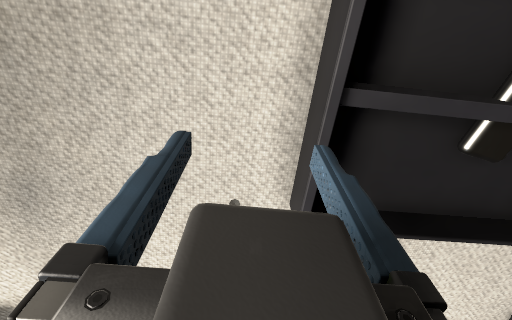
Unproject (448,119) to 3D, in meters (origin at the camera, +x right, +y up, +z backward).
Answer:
(0.195, 0.041, -0.254)

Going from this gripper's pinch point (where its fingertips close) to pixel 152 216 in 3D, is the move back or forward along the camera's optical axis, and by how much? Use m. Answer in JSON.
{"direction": "back", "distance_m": 0.066}

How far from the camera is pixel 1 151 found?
0.871 ft

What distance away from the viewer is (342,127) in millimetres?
255

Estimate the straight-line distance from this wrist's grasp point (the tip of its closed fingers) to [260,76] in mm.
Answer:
100

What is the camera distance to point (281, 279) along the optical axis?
0.120 ft

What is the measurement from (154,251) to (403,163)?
1.079 ft

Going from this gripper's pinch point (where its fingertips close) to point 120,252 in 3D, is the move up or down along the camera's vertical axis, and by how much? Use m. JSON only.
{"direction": "down", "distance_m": 0.035}

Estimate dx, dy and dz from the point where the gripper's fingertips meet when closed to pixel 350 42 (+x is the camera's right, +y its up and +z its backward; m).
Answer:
(0.069, 0.076, -0.009)

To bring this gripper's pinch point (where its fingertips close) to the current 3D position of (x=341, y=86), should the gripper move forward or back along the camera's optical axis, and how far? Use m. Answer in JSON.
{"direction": "forward", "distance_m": 0.023}

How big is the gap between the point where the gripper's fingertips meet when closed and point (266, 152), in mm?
107

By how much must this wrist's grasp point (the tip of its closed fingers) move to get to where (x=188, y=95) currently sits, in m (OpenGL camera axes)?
(-0.063, 0.056, -0.075)

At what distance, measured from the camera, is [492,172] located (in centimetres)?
28.4

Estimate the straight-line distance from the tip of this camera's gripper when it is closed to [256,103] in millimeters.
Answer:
94

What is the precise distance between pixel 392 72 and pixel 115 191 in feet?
1.047

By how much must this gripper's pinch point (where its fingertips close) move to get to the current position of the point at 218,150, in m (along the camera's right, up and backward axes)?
(-0.038, 0.003, -0.103)

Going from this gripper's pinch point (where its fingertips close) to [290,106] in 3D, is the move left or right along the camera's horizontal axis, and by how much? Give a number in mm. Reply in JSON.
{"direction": "right", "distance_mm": 37}

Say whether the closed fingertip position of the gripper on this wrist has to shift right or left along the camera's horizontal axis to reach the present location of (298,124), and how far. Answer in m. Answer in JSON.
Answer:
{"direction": "right", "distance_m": 0.047}

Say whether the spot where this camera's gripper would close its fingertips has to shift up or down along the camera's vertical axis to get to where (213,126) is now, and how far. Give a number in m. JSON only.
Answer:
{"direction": "up", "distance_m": 0.028}

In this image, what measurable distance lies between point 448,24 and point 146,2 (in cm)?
25.6
